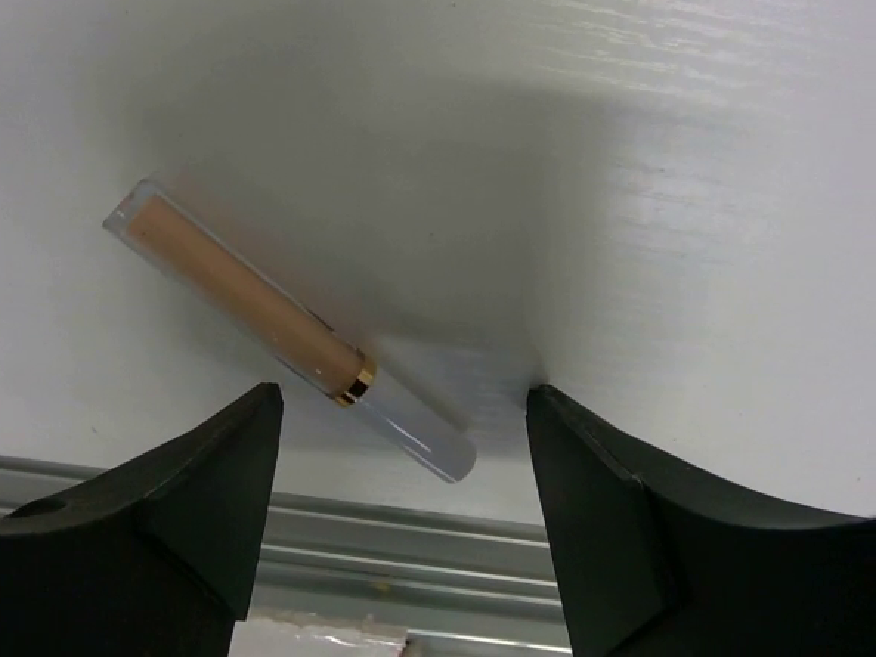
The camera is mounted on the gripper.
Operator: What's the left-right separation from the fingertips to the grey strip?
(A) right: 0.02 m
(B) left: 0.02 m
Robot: A
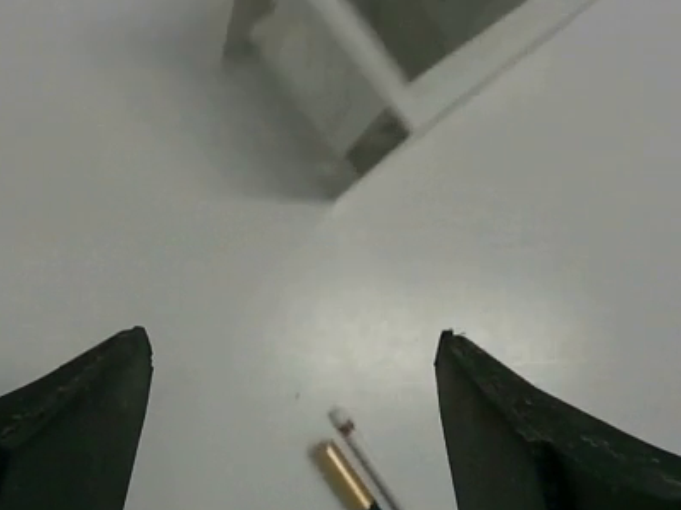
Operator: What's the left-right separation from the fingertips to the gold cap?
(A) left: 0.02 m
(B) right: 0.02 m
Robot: B
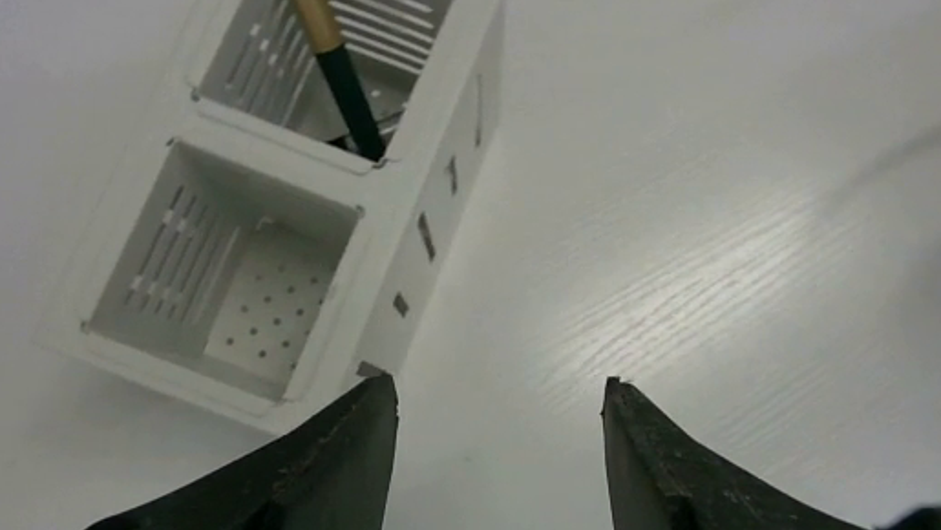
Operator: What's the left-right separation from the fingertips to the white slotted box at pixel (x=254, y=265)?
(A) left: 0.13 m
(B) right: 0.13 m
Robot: A
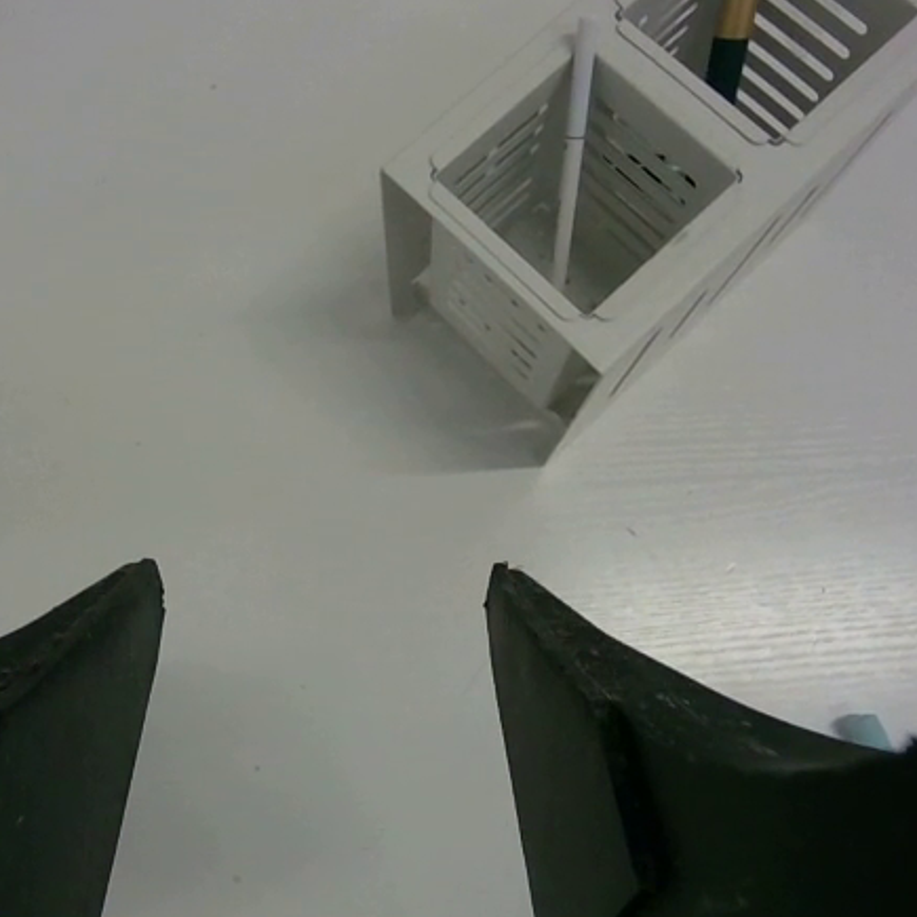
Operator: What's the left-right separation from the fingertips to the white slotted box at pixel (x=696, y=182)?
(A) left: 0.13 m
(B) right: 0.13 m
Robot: B
